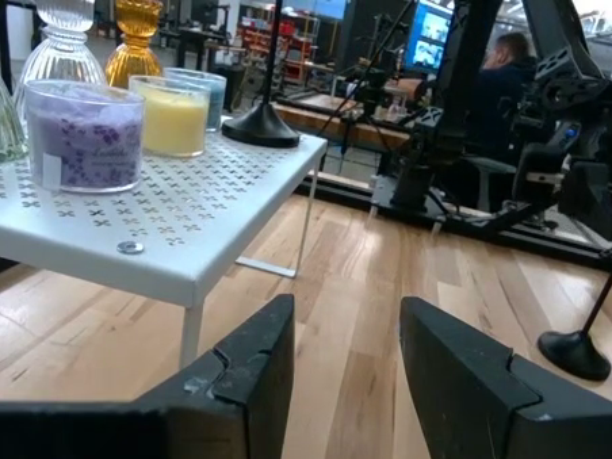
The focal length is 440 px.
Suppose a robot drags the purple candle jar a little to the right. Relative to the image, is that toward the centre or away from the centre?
toward the centre

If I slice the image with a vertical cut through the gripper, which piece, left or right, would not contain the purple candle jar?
right

